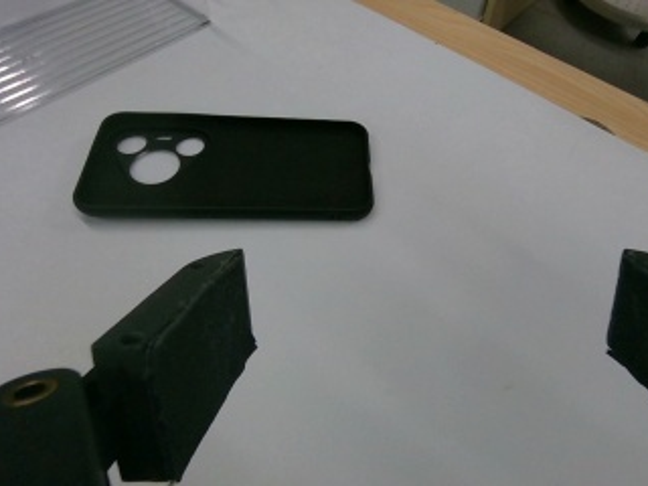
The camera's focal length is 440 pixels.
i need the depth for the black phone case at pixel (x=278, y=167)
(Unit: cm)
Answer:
Its depth is about 27.8 centimetres.
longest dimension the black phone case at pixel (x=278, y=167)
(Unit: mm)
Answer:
I'd say 170 millimetres.
